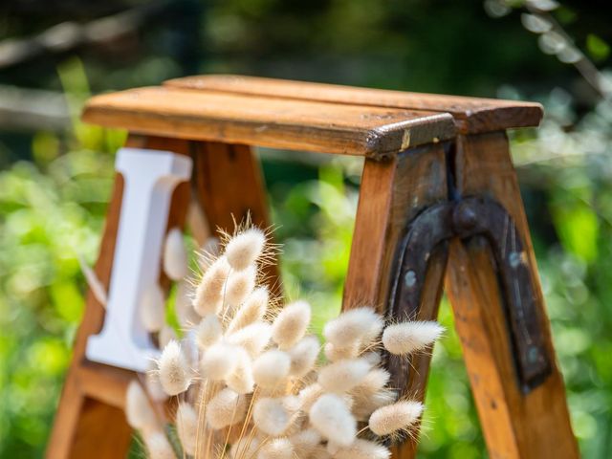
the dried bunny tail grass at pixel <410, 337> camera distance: 76.9 centimeters
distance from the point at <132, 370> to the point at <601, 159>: 52.8 centimeters
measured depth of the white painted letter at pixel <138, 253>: 97.6 centimeters
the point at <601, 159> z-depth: 125.9 centimeters
